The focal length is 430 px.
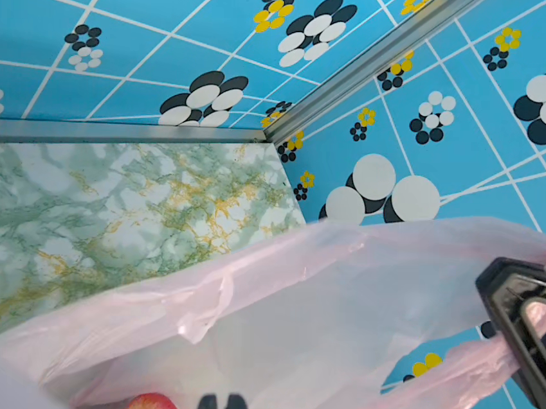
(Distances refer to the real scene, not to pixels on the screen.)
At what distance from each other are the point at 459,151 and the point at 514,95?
10.3cm

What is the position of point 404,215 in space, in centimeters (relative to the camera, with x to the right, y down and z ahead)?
(21.9, 1.4, 77.4)

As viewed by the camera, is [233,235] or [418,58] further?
[418,58]

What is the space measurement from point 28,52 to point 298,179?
57.0cm

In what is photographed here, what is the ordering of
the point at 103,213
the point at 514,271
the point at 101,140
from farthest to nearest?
the point at 101,140 > the point at 103,213 > the point at 514,271

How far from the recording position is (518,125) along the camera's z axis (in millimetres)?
670

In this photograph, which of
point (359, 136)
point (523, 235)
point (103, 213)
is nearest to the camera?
point (523, 235)

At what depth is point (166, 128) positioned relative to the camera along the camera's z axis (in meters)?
0.66

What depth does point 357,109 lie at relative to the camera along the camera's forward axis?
797mm

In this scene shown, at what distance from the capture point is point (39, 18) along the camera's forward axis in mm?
368

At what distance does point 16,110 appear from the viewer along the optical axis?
0.47 meters

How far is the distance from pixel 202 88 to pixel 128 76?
5.21 inches

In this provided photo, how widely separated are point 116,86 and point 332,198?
18.29 inches

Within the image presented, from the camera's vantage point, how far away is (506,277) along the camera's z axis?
0.611ft

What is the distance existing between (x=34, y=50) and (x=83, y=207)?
0.17 meters

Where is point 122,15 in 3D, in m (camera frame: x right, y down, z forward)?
(-0.154, -0.183, 0.416)

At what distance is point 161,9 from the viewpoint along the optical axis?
1.423ft

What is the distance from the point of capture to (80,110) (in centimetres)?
52.5

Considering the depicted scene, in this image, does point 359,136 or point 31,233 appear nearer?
point 31,233

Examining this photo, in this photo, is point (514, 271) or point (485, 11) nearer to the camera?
point (514, 271)

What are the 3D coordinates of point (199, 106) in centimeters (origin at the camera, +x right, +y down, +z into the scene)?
(-11.6, -14.7, 66.5)

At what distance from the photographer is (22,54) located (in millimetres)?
398

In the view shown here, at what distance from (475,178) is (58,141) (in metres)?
0.61
